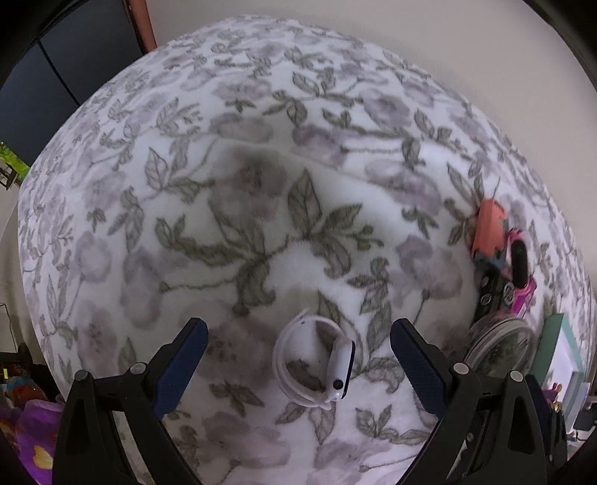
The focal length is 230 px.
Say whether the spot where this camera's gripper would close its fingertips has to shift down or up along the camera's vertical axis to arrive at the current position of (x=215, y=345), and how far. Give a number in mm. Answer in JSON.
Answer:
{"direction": "down", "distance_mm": 26}

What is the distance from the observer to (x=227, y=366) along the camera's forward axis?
0.452 feet

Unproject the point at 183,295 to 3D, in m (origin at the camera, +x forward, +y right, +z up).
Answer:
(0.149, -0.082, -0.028)

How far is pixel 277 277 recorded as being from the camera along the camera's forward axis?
15.5cm

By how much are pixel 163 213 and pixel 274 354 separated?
140 mm

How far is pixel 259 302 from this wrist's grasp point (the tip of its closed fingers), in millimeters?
32

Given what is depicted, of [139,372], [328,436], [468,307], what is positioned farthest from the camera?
[468,307]

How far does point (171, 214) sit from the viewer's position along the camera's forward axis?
0.540 ft

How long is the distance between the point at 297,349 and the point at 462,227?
0.178 m

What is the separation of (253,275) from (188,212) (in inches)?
2.94

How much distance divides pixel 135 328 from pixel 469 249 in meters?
0.291

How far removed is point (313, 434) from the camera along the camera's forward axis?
0.126 m

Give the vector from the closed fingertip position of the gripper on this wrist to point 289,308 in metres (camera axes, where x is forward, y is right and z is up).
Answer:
(0.020, -0.005, 0.000)

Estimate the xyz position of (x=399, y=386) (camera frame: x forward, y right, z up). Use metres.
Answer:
(0.137, 0.075, -0.095)

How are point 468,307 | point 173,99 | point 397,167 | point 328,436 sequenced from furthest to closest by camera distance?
point 173,99 → point 397,167 → point 468,307 → point 328,436

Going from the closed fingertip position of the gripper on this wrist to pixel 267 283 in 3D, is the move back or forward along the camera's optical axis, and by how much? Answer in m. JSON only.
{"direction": "forward", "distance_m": 0.023}

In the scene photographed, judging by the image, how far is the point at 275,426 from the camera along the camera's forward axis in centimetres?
12.7

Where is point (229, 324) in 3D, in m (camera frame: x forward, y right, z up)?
(0.145, -0.046, -0.046)

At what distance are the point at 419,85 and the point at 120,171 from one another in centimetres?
40.4

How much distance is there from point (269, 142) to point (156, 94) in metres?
0.211

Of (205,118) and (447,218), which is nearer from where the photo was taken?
(447,218)

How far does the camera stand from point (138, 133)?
0.627 feet

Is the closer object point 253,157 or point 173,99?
point 253,157

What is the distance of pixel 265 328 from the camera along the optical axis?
14.6 centimetres

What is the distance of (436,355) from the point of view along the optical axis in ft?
0.248

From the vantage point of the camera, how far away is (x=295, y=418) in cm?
13.0

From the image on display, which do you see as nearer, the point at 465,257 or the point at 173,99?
the point at 465,257
